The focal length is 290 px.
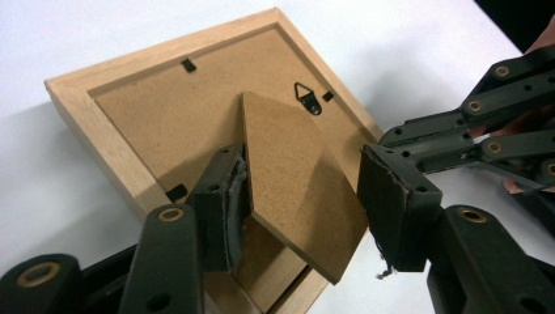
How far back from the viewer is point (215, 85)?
0.128 meters

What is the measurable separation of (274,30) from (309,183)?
0.345ft

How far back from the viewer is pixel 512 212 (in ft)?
0.758

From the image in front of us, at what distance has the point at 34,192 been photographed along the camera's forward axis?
0.109 metres

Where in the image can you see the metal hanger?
(308,98)

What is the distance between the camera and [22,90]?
12.0 centimetres

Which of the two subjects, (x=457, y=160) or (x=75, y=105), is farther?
(x=457, y=160)

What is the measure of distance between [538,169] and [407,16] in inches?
8.91

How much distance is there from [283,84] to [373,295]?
0.121 m

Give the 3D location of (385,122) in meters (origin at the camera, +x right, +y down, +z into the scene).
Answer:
(0.079, -0.026, 0.209)

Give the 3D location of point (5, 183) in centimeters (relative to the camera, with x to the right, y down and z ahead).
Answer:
(-10.2, 1.0, 10.6)

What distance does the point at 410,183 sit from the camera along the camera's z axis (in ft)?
0.227

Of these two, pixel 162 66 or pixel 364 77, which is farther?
pixel 364 77

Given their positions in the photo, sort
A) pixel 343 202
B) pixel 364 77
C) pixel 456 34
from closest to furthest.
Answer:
pixel 343 202
pixel 364 77
pixel 456 34

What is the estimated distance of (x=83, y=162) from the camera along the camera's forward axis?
0.119 metres

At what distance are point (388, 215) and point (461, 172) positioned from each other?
0.189 meters

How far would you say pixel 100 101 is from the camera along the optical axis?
4.15 inches

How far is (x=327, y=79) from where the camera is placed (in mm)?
154
